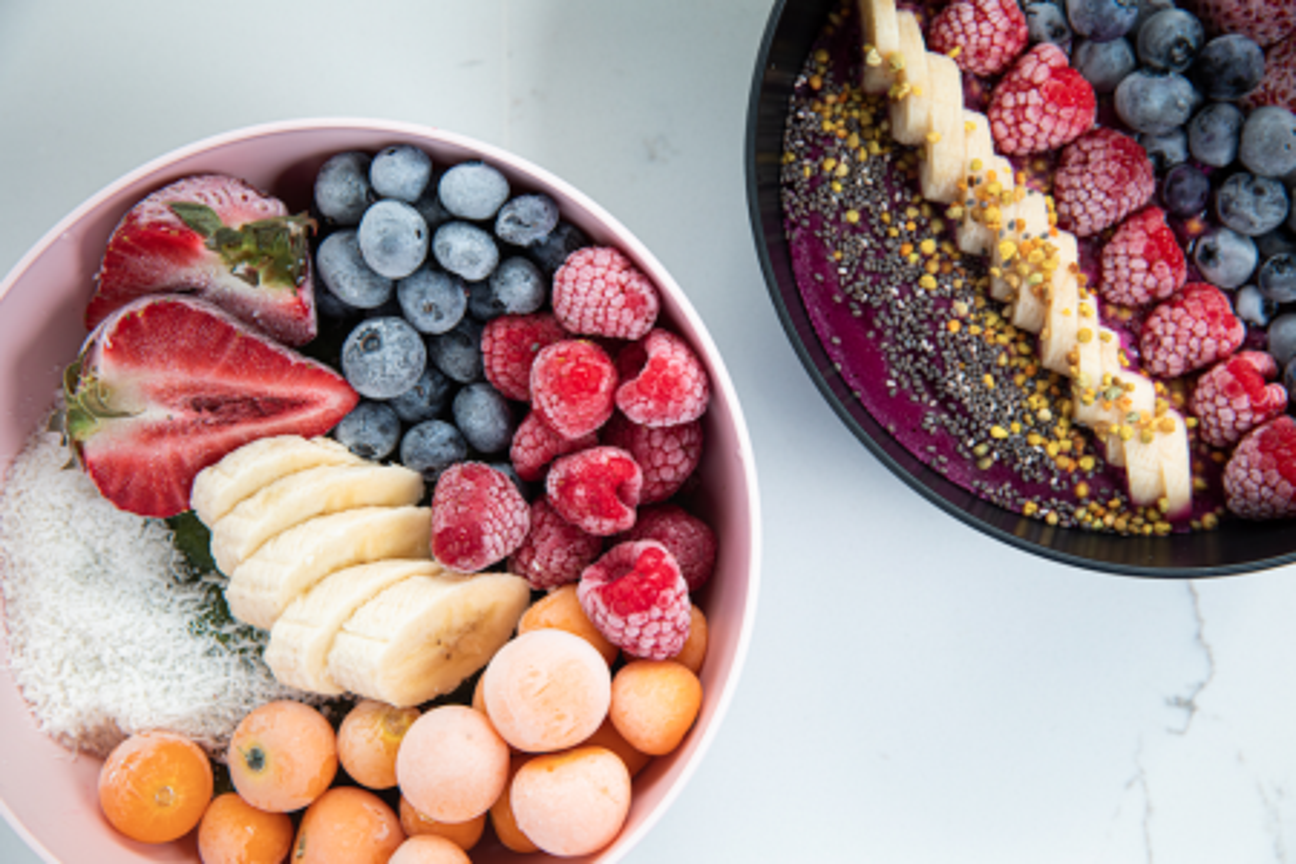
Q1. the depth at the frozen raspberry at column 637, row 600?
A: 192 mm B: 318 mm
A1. A

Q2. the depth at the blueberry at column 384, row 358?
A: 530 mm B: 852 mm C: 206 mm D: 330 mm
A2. C

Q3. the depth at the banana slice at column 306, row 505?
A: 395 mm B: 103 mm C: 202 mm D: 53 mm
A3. C

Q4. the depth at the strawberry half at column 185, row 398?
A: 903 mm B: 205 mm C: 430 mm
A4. B

